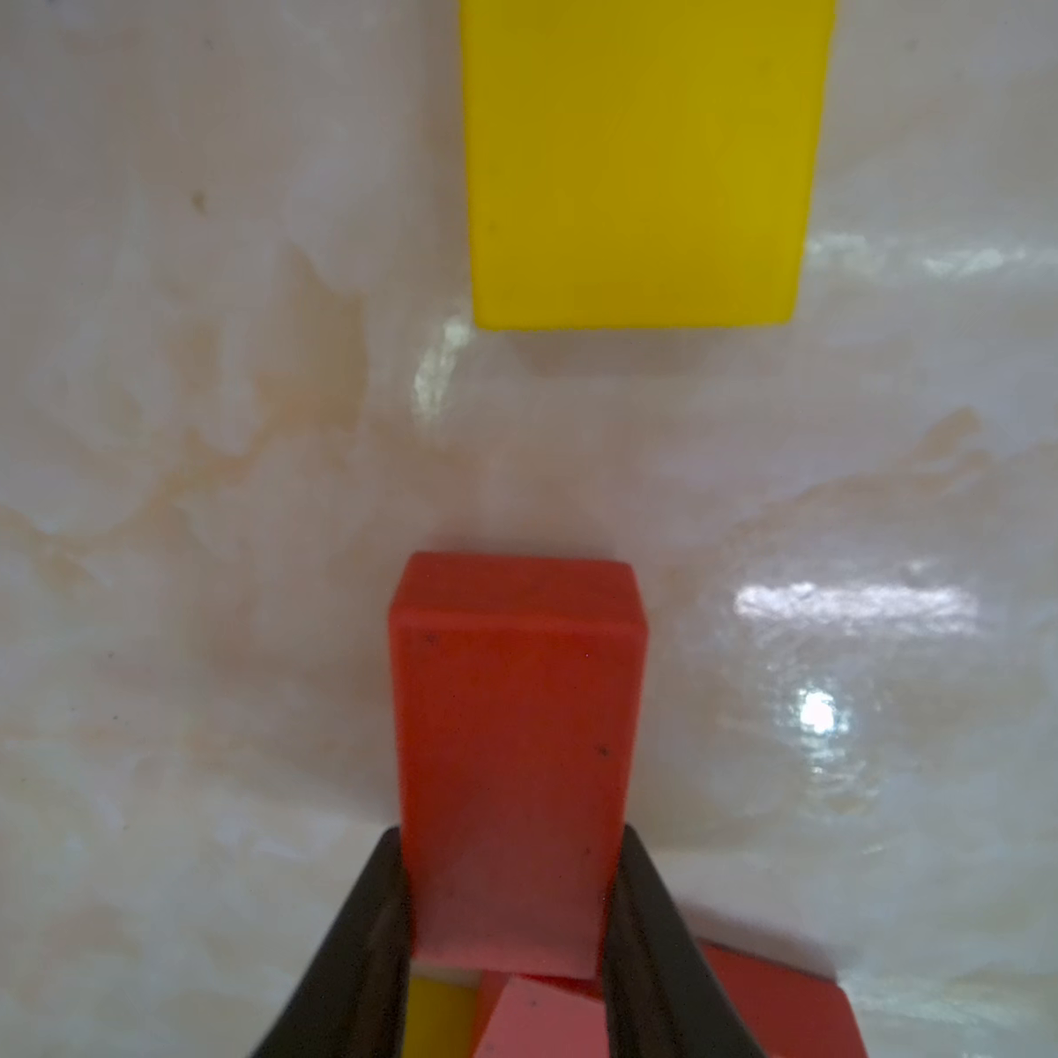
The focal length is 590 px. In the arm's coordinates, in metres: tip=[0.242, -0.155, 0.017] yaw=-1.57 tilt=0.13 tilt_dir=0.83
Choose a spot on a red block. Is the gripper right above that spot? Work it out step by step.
Red block: pixel (518, 713)
Spot straight below the gripper: (508, 854)
Gap right in the image ~ 0.002 m
Gap up in the image ~ 0.035 m
Image right, in the arm's axes = (cos(yaw), sin(yaw)) = (cos(-1.57), sin(-1.57)) = (0.001, -1.000)
Image up, in the arm's axes = (-sin(yaw), cos(yaw)) = (1.000, 0.001)
Move = gap right * image right + gap up * image up = 0.002 * (0.001, -1.000) + 0.035 * (1.000, 0.001) = (0.035, -0.002) m
New position = tip + move = (0.242, -0.155) + (0.035, -0.002) = (0.277, -0.157) m
Distance to move = sqrt(0.035**2 + (-0.002)**2) = 0.035 m
Lined up (within 0.02 m)? 0.035 >= 0.02, so no
